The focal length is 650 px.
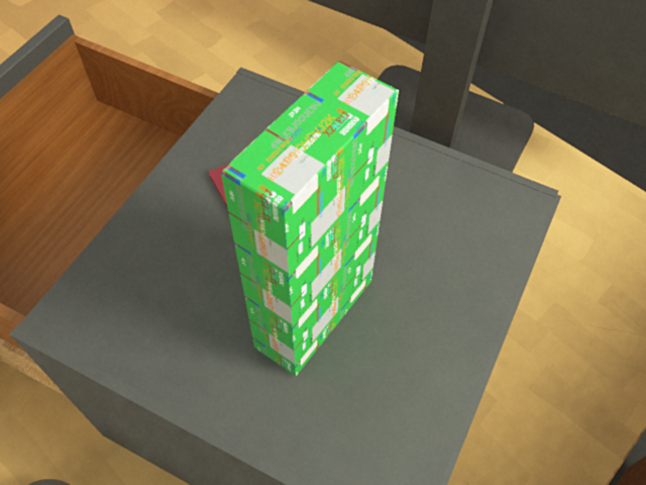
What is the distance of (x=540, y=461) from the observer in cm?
62.3

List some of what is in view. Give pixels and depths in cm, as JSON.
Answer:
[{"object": "box", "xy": [311, 211], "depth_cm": 29.9}, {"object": "monitor", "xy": [561, 55], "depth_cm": 67.0}]

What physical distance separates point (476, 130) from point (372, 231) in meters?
0.490

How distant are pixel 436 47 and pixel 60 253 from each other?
1.445 ft

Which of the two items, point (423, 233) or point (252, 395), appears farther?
point (423, 233)

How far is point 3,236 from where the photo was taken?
614 millimetres

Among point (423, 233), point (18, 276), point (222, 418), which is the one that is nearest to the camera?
point (222, 418)

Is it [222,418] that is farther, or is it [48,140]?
[48,140]

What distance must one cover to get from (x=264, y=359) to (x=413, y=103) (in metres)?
0.530

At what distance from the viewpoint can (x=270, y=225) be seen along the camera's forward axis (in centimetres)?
29.1

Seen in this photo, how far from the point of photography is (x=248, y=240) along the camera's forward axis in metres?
0.318

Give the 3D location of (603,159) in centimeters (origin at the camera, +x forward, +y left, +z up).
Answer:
(168.4, -73.2, 21.7)

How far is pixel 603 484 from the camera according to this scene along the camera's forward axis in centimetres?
61.2

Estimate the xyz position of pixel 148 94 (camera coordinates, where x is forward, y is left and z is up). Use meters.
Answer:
(0.652, 0.172, 0.147)

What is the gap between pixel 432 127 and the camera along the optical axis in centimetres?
80.7

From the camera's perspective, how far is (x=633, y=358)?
26.85 inches

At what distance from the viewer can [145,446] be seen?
1.800ft

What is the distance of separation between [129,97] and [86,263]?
0.849ft
